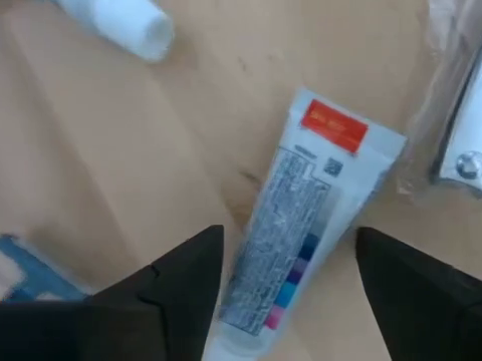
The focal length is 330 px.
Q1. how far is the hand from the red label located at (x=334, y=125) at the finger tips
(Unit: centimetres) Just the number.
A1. 3.9

